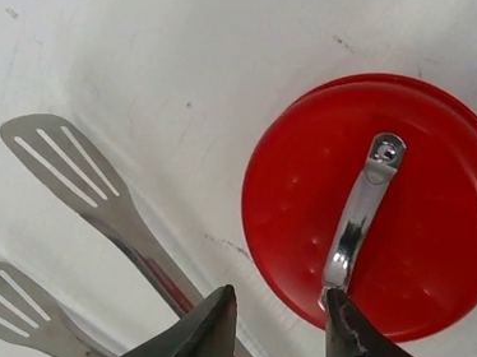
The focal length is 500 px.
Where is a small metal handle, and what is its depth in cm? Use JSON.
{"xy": [387, 149], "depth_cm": 16.1}
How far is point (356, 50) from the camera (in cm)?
18.8
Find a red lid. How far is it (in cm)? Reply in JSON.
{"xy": [441, 232], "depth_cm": 16.7}
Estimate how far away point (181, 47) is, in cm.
21.3
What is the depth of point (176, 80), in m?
0.220
